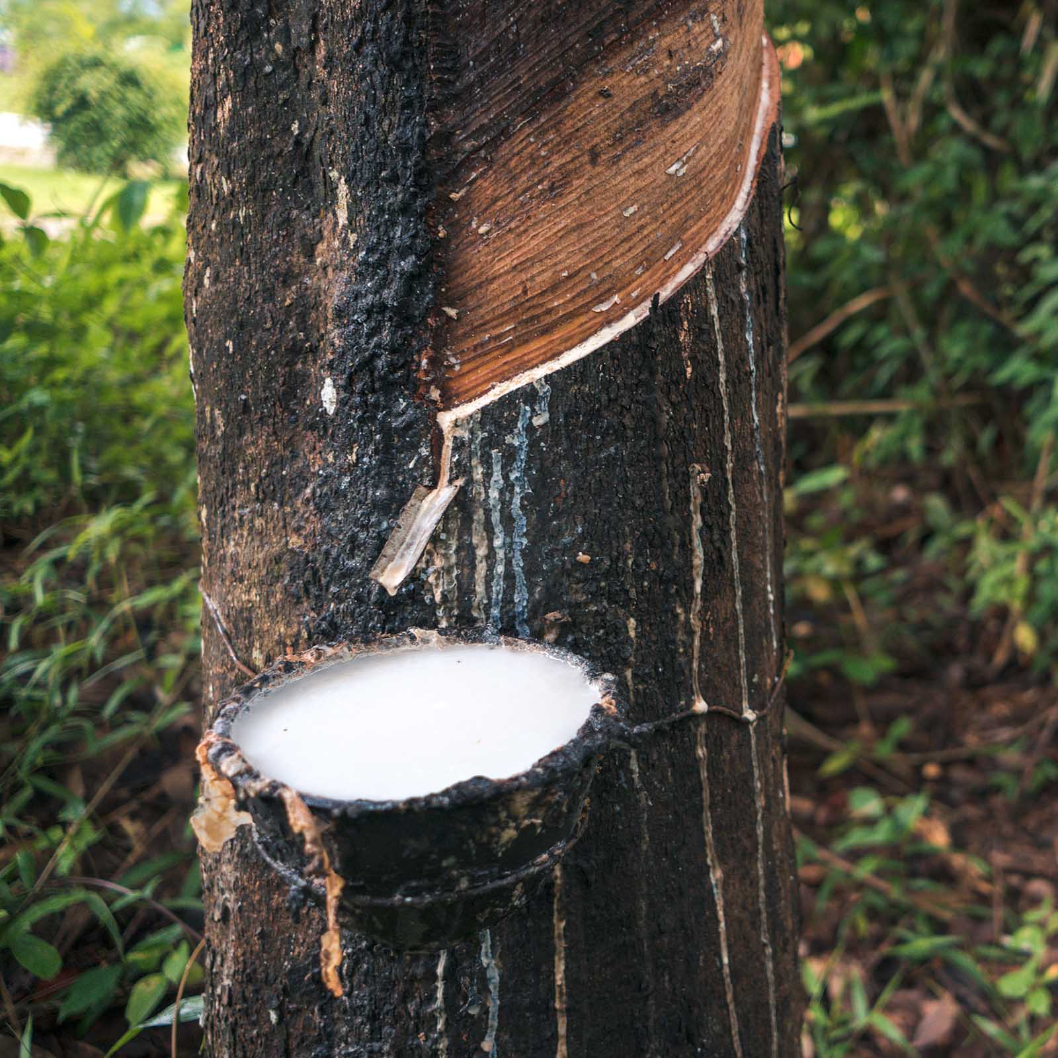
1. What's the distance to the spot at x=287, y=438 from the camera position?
about 57.1 centimeters
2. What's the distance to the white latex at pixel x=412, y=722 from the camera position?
about 51.5 centimeters
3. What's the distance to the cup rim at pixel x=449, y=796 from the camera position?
about 46.9 centimeters
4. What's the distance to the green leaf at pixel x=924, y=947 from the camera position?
about 84.6 centimeters
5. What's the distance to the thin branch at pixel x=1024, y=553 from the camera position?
about 106.6 centimeters
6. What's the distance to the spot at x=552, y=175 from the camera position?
about 54.8 centimeters
